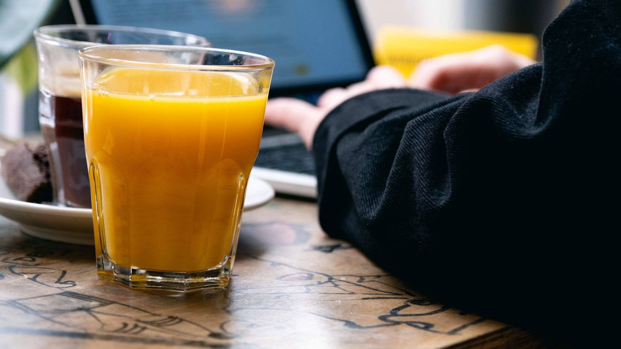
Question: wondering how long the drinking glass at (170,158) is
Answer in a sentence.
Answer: It's 97 mm long.

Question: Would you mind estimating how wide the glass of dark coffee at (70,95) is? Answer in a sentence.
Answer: I'd estimate 82 mm.

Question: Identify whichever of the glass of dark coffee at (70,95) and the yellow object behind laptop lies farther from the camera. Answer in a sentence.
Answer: It's the yellow object behind laptop.

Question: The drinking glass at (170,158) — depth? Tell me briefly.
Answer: Depth: 449 mm.

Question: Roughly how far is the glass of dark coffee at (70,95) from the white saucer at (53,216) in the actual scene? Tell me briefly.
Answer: Looks like 55 mm.

